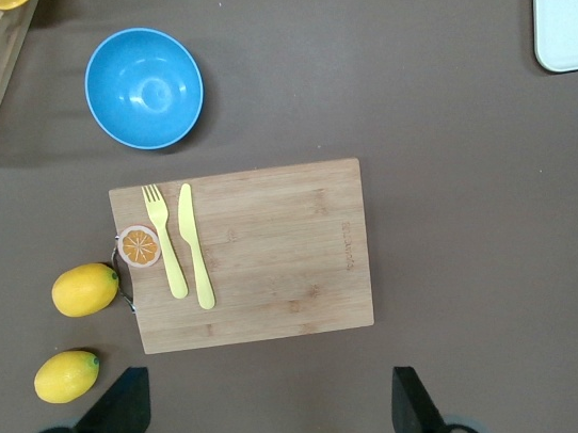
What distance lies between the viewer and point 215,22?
20.38 inches

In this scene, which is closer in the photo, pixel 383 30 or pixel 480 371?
pixel 383 30

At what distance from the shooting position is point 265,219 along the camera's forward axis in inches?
21.71

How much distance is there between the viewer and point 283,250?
0.559 metres

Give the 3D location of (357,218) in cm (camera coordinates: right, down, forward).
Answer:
(9.2, 0.2, 55.3)

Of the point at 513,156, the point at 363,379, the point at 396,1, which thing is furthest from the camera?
the point at 363,379

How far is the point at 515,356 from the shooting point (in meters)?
0.608

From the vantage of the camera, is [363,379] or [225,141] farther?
[363,379]

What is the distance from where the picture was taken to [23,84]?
528 mm

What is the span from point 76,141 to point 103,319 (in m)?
0.249

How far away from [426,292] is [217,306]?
29.7cm

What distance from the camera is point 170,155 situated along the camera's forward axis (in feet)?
1.792

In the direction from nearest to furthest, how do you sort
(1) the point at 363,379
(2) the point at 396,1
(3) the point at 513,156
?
(2) the point at 396,1 → (3) the point at 513,156 → (1) the point at 363,379

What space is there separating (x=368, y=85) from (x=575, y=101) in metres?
0.280

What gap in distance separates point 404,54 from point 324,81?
108 mm

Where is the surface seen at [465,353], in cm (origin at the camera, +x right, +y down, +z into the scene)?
(26.3, 20.4, 60.5)

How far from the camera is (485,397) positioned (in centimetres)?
62.0

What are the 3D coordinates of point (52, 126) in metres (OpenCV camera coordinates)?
(-0.305, -0.116, 0.538)

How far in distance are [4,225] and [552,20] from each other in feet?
2.523

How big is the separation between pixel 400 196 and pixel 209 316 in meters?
0.311

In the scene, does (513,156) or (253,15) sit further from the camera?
(513,156)

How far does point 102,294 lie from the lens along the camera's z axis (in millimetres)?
535

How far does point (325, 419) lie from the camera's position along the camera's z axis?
623 mm
